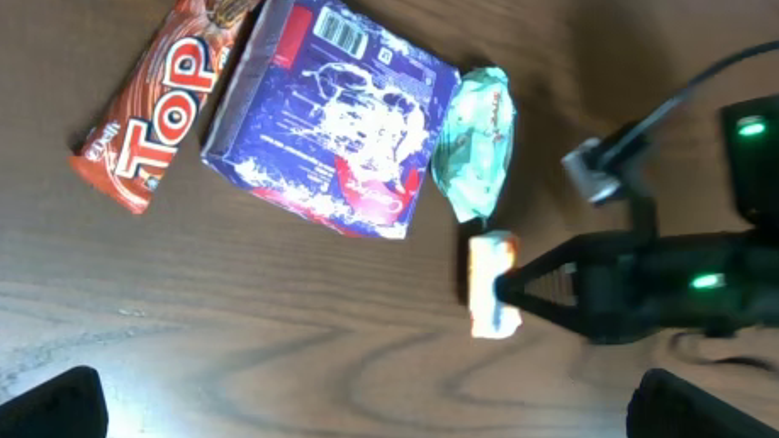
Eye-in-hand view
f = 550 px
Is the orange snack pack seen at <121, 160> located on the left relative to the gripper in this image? yes
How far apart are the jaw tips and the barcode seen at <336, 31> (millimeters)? around 259 millimeters
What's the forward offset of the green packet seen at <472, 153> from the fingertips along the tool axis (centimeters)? around 28.6 centimeters
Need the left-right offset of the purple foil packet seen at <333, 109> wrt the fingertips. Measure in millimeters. left: 19 millimeters
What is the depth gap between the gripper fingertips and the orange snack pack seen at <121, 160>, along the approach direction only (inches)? around 8.3 inches
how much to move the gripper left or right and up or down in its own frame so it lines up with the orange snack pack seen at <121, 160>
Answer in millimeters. left: 134 millimeters / down: 39 millimeters
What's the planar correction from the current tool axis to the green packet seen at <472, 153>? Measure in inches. right: 2.9 inches / down: 2.5 inches
